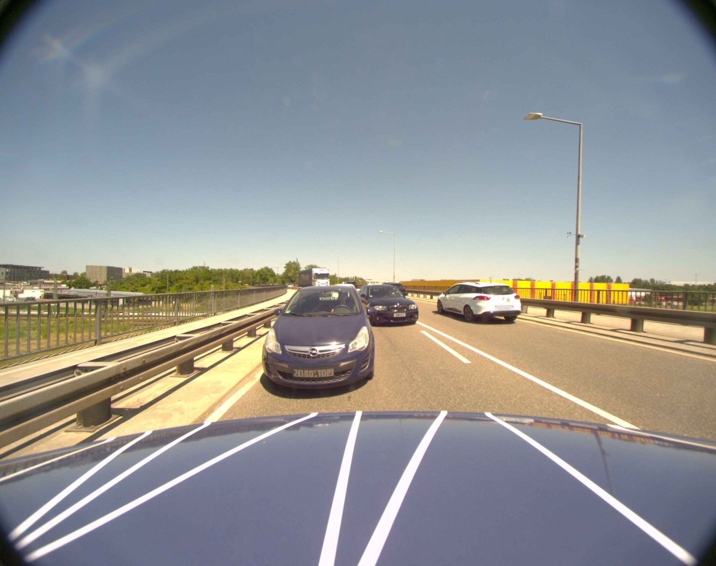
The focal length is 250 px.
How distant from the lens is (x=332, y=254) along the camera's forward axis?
6425 cm

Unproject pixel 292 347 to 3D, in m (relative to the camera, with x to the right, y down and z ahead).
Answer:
(-0.90, 0.83, 3.39)

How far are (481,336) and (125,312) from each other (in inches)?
361

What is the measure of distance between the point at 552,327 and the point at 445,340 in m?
4.10

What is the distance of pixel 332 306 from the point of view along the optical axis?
22.3 feet

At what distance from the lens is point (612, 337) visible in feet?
21.4

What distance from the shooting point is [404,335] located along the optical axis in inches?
302

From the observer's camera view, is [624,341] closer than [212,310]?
Yes

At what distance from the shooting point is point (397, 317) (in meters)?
8.25

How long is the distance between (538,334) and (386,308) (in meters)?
4.53

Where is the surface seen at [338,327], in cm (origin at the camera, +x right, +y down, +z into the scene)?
(-33, 65, 393)

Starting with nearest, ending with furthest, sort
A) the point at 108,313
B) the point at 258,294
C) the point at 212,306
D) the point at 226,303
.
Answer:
1. the point at 108,313
2. the point at 212,306
3. the point at 226,303
4. the point at 258,294

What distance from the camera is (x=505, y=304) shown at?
7757mm

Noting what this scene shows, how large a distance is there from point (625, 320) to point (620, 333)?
61cm

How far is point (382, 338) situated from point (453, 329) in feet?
9.23

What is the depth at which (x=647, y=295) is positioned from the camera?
8456 mm

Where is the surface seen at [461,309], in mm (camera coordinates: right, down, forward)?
(3842, 885, 9430)

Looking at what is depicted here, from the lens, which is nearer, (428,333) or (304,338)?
(304,338)

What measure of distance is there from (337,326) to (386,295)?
6806mm

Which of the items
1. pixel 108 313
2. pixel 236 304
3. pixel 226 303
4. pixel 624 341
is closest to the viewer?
pixel 108 313

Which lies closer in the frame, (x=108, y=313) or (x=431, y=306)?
(x=108, y=313)

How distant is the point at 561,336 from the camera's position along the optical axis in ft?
23.3

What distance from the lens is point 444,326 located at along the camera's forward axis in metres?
8.95
